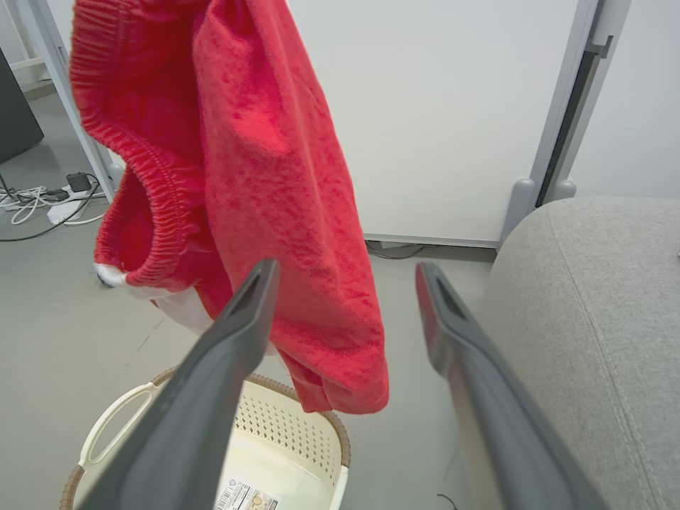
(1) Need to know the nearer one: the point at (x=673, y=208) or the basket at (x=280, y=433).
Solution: The point at (x=673, y=208) is in front.
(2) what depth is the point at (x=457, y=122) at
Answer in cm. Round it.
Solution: Around 64 cm.
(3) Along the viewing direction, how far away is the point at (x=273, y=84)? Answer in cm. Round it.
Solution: It's 12 cm away.
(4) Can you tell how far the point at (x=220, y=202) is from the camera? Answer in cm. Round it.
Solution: 14 cm from the camera.
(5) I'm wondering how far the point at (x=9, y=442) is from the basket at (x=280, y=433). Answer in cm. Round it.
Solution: It comes to 48 cm.
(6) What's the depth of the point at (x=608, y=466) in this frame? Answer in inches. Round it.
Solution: About 8 in.
